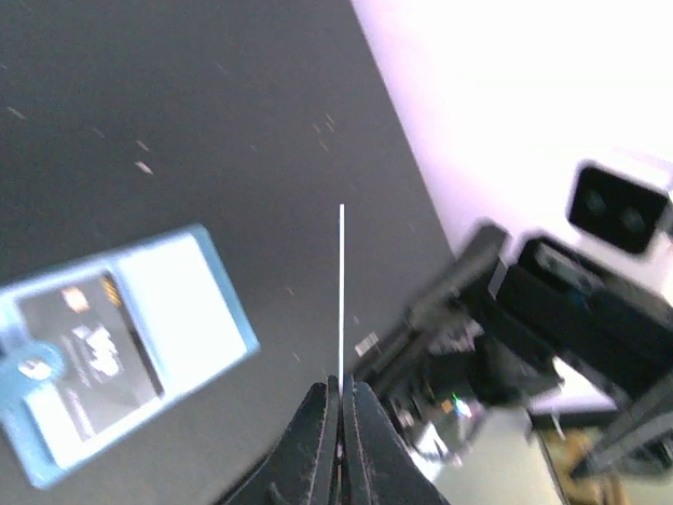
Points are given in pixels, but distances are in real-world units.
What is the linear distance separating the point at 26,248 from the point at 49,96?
105 mm

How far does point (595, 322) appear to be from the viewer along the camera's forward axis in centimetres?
22.2

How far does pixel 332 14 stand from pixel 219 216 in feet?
1.452

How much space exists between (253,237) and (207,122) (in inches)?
4.29

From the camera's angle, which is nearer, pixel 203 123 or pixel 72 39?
pixel 72 39

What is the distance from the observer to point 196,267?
12.46 inches

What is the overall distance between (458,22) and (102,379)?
725 mm

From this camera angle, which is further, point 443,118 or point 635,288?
point 443,118

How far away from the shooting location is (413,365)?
492 millimetres

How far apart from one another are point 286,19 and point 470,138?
14.53 inches

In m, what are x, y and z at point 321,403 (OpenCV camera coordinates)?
(-0.003, 0.028, 0.080)

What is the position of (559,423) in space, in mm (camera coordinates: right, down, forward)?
(402, 309, 754)

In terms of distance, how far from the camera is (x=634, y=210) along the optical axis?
0.617ft

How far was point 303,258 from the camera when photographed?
418mm

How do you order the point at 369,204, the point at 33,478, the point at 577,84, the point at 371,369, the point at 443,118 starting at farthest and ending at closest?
1. the point at 443,118
2. the point at 577,84
3. the point at 369,204
4. the point at 371,369
5. the point at 33,478

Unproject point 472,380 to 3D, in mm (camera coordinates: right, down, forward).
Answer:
(153, 143, 470)

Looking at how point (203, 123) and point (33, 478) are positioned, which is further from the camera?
point (203, 123)

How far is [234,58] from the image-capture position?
0.427 metres

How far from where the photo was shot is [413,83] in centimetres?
75.6

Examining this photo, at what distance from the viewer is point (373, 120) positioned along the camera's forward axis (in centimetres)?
63.4

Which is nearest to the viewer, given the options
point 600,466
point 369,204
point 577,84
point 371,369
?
point 600,466

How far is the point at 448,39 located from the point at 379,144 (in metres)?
0.248

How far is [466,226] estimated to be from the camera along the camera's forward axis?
2.523 ft
